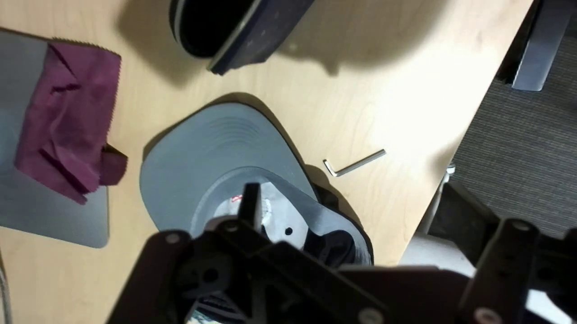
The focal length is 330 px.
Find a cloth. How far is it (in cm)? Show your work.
Location: (66, 159)
Endpoints: (62, 194), (97, 47)
Size in the image = √((97 − 62)² + (194 − 47)²) = 151 px
Real size ≈ 15.7 cm
Distance from the camera = focal length × real size ÷ size in the image = 330 × 15.7 ÷ 151 = 34.3 cm
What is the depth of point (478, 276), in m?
0.084
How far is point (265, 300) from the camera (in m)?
0.098
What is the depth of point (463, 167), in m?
1.108
